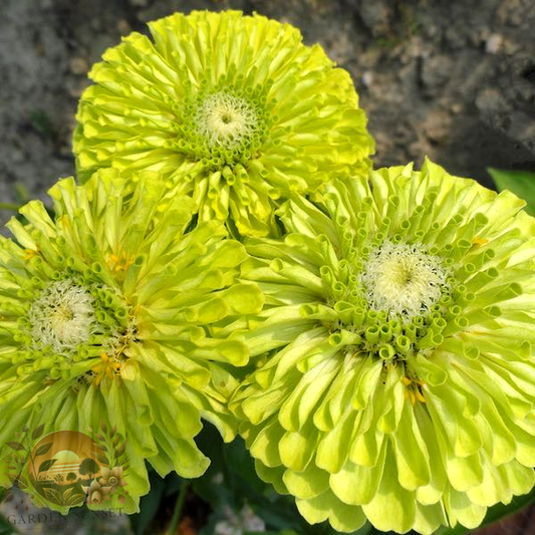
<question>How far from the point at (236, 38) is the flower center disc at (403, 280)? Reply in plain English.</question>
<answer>The vector from the flower center disc at (403, 280) to the point at (236, 38) has a length of 9.7 centimeters.</answer>
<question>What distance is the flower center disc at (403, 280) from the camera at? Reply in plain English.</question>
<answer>In camera coordinates, the flower center disc at (403, 280) has a depth of 23.1 centimeters.</answer>
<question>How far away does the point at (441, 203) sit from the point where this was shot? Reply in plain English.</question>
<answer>The camera is separated from the point at (441, 203) by 24.4 centimeters.</answer>
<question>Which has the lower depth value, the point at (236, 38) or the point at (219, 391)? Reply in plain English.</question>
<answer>Between the point at (236, 38) and the point at (219, 391), the one closer to the camera is the point at (219, 391).</answer>
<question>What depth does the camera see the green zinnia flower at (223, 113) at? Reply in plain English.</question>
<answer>The green zinnia flower at (223, 113) appears at a camera distance of 26.5 centimeters.</answer>
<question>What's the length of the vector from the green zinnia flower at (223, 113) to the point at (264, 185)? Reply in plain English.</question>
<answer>The distance from the green zinnia flower at (223, 113) to the point at (264, 185) is 2.9 centimeters.</answer>
